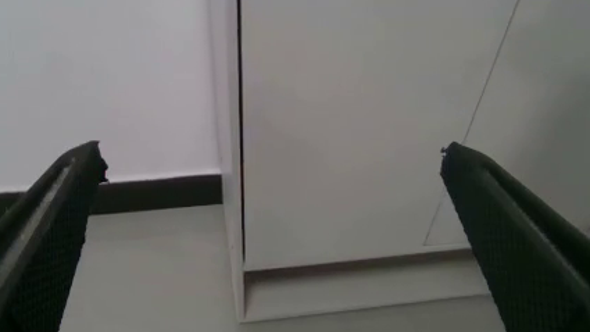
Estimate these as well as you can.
(1) depth of the spot at pixel (208,202)
(Unit: cm) Leave out the unit.
Solution: 90.5
(2) In this picture, how far from the camera is the spot at pixel (214,277) (cm)? Leave out the unit.
Solution: 79.9
(3) Of the two, the spot at pixel (261,147) and the spot at pixel (49,82), which is closest to the camera?
Solution: spot at pixel (261,147)
(4) Using depth, how far is the spot at pixel (208,202) from the spot at pixel (132,274) (cm)? Leave out the unit.
Solution: 20.9
